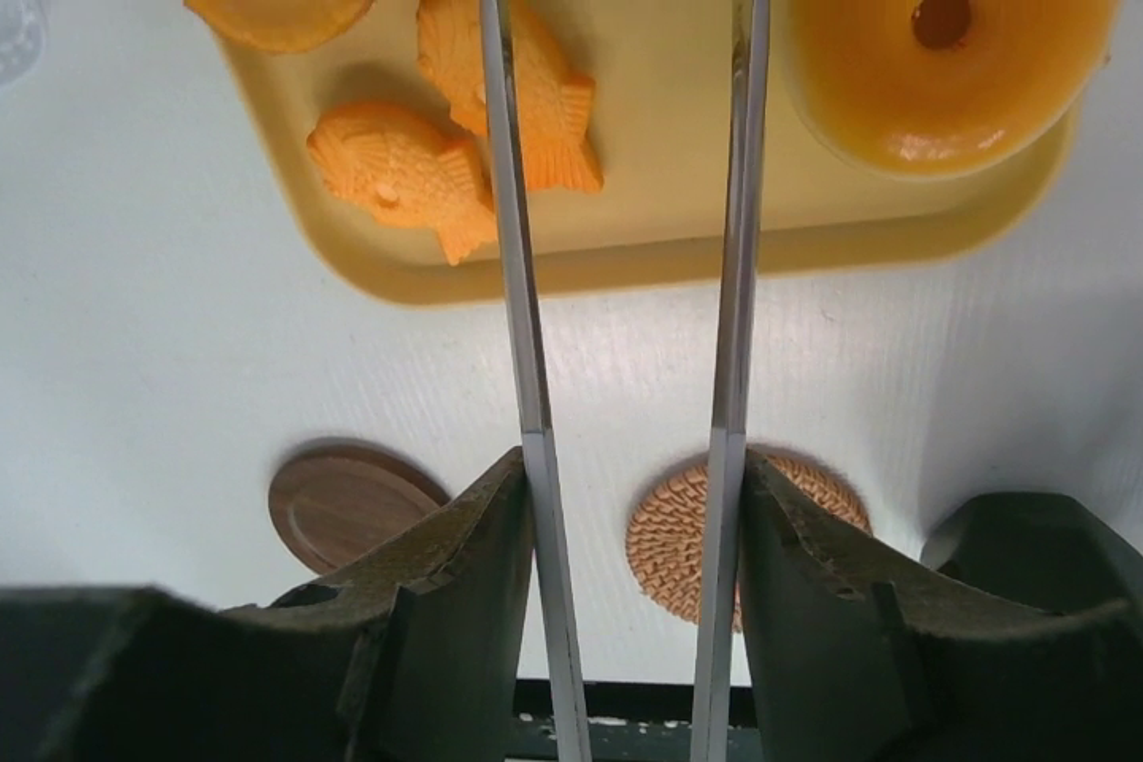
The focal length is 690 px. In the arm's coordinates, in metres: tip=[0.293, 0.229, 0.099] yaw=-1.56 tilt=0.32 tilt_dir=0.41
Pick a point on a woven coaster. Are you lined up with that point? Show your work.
Woven coaster: pixel (664, 540)
Spot straight below the gripper: (673, 283)
Gap right in the image ≈ 0.000 m
Gap up in the image ≈ -0.110 m
Image right, in the arm's axes = (cos(yaw), sin(yaw)) = (cos(-1.56), sin(-1.56)) = (0.011, -1.000)
Image up, in the arm's axes = (-sin(yaw), cos(yaw)) = (1.000, 0.011)
Move = gap right × image right + gap up × image up = 0.000 × (0.011, -1.000) + (-0.110) × (1.000, 0.011) = (-0.110, -0.001) m
Target = tip + move = (0.293, 0.229) + (-0.110, -0.001) = (0.183, 0.228) m
Length of the move = √((-0.110)² + (-0.001)²) = 0.110 m
Lined up (within 0.02 m)? 0.110 ≥ 0.02, so no
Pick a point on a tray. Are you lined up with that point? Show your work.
Tray: pixel (631, 237)
Spot straight below the gripper: (673, 283)
Gap right in the image ≈ -0.014 m
Gap up in the image ≈ 0.015 m
Image right, in the arm's axes = (cos(yaw), sin(yaw)) = (cos(-1.56), sin(-1.56)) = (0.011, -1.000)
Image up, in the arm's axes = (-sin(yaw), cos(yaw)) = (1.000, 0.011)
Move = gap right × image right + gap up × image up = -0.014 × (0.011, -1.000) + 0.015 × (1.000, 0.011) = (0.015, 0.014) m
Target = tip + move = (0.293, 0.229) + (0.015, 0.014) = (0.308, 0.243) m
Length of the move = √(0.015² + 0.014²) = 0.021 m
Lined up (within 0.02 m)? 0.021 ≥ 0.02, so no
